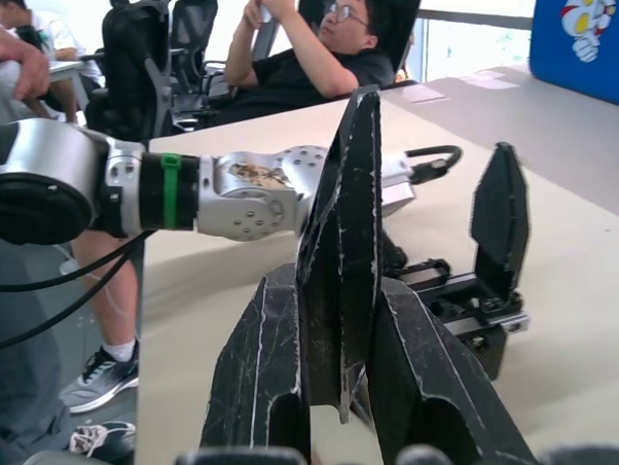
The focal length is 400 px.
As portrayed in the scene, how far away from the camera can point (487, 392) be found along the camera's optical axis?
0.199 feet

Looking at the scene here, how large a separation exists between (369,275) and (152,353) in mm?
245

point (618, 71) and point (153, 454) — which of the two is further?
point (618, 71)

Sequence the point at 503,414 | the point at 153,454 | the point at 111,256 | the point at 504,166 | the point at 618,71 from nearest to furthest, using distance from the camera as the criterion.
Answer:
the point at 503,414 → the point at 504,166 → the point at 153,454 → the point at 111,256 → the point at 618,71

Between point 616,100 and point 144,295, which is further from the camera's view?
point 616,100

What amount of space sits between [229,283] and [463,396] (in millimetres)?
285

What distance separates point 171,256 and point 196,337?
0.110m

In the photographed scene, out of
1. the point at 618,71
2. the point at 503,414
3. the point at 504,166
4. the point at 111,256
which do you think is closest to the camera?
the point at 503,414

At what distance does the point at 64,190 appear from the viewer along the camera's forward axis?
24.1 cm

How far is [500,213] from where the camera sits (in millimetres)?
172

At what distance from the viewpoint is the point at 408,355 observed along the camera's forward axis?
6.4 centimetres

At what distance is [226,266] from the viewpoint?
0.347 meters

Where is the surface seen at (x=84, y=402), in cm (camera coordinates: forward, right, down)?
(103.9, -58.8, 44.5)

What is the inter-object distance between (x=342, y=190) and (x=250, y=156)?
24.2 centimetres

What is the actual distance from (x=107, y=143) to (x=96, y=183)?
0.103 feet

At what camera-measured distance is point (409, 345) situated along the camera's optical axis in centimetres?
6.6

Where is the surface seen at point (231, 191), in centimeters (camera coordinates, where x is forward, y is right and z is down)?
(28.2, -5.4, -2.8)

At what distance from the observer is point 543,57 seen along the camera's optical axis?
0.648 m

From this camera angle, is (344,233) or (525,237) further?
(525,237)

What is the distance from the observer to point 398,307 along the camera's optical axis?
7.5 centimetres

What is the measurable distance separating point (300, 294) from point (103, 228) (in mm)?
252

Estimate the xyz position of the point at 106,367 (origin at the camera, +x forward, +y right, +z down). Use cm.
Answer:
(107.6, -54.8, 36.5)

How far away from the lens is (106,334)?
1049mm
